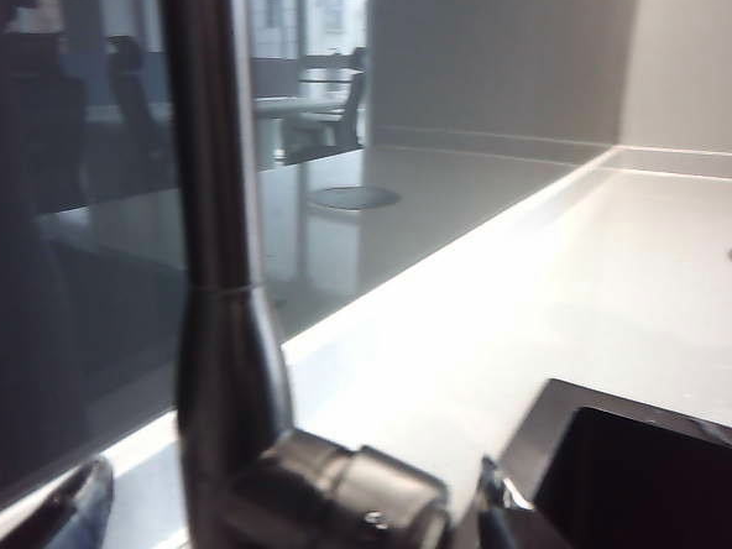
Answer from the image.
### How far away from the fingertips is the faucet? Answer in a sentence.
Measured from the fingertips, the faucet is 0.088 m away.

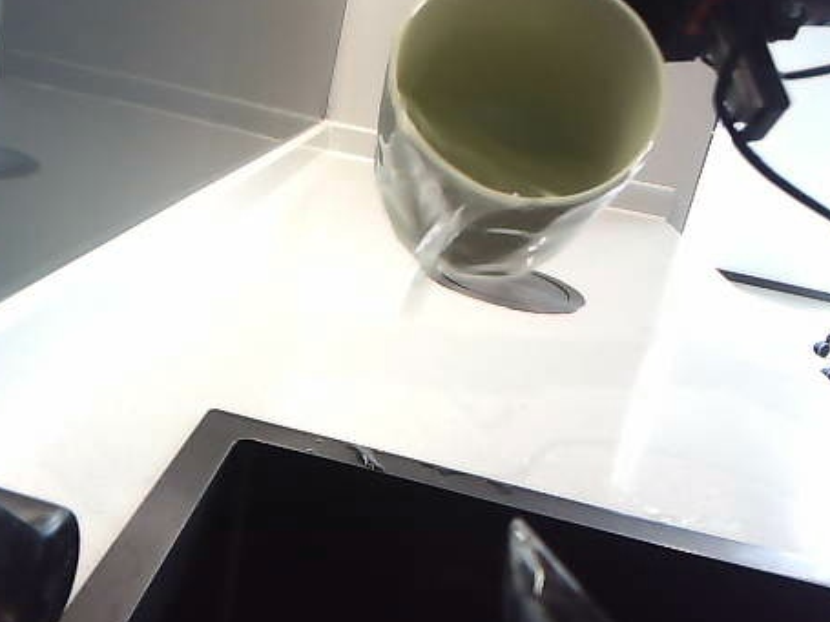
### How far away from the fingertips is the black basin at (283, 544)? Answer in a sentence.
Measured from the fingertips, the black basin is 0.399 m away.

